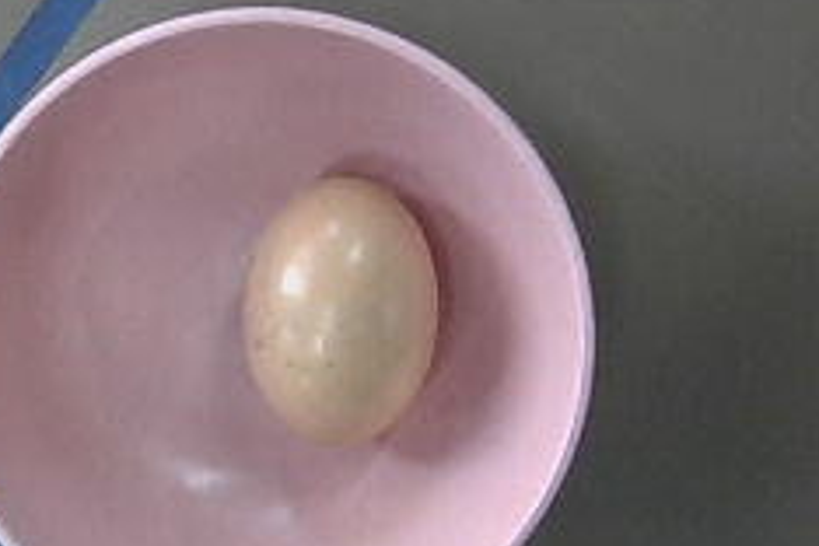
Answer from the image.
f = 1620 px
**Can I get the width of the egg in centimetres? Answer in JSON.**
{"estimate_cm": 4.3}

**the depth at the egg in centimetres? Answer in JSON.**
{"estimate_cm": 36.3}

